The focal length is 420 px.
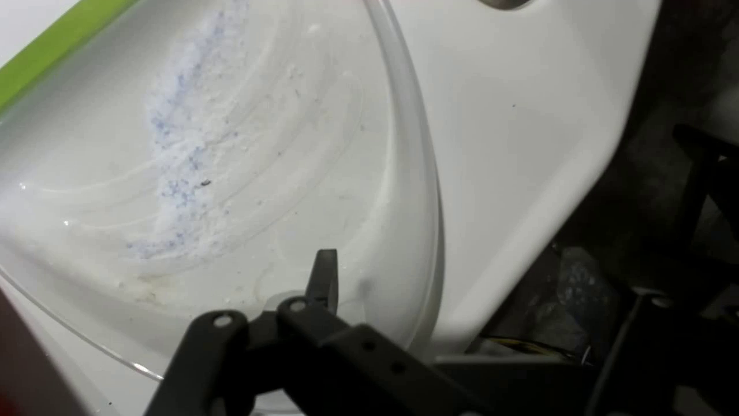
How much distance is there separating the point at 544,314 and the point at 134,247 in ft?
4.483

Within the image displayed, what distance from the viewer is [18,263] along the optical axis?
0.198 m

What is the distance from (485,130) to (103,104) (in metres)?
0.168

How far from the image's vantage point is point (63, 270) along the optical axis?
202 mm

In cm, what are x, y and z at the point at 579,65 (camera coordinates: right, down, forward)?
(10.1, -7.1, 20.7)

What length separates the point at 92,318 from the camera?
0.696ft

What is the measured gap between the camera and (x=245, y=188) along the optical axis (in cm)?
19.7

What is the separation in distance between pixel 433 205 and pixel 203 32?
4.96 inches

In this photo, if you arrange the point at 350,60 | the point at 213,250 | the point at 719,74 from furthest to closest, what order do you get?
the point at 719,74 → the point at 213,250 → the point at 350,60

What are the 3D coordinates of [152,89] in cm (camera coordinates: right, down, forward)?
(-9.2, -5.1, 17.7)

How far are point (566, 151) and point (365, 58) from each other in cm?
10.9

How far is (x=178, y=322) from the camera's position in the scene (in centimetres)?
21.8

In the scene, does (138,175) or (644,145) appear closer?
(138,175)

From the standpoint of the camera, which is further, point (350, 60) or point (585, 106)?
point (585, 106)

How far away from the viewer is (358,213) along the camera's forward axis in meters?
0.206

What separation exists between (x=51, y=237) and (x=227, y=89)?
0.108m

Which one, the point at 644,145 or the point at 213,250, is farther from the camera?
the point at 644,145

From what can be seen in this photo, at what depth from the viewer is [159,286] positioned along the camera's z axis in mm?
210

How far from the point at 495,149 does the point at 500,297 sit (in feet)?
0.272

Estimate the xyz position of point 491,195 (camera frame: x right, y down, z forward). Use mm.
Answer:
(59, -7, 212)

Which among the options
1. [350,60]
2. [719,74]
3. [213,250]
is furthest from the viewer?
[719,74]

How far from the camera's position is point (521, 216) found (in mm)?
218

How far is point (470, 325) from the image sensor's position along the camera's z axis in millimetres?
236
